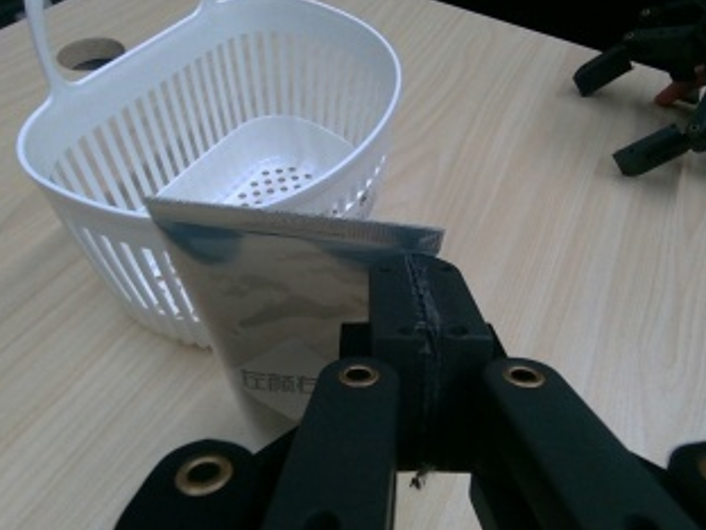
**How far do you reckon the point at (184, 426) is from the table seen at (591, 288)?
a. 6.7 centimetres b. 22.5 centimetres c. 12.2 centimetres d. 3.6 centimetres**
b

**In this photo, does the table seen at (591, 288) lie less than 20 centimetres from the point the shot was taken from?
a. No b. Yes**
a

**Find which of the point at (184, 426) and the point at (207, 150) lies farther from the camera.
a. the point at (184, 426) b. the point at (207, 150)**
b

